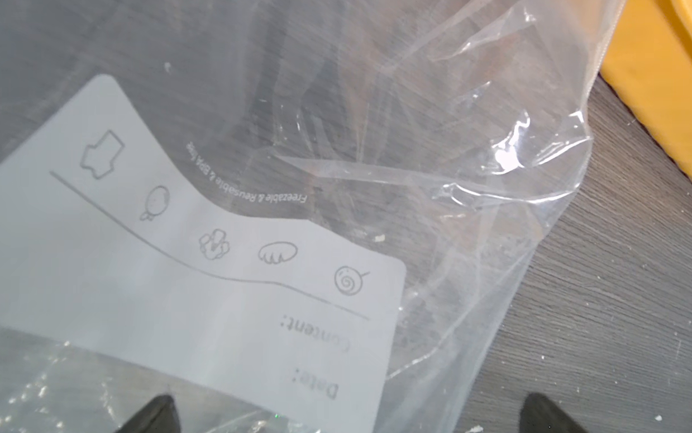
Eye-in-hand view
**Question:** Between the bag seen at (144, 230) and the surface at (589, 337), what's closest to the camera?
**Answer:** The bag seen at (144, 230) is the nearer one.

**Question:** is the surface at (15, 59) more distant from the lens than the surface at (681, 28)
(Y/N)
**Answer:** N

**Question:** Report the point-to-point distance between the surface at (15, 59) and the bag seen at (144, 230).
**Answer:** I'd say 6.4 cm.

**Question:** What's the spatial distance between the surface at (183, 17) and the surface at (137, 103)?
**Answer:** That's roughly 3.4 cm.

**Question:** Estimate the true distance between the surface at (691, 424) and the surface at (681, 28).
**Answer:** Roughly 35.0 cm.

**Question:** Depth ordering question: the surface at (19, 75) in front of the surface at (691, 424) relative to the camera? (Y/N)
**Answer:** Y

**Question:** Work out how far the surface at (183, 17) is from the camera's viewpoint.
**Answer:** About 13.3 cm from the camera.

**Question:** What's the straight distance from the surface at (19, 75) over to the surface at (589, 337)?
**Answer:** ~33.6 cm

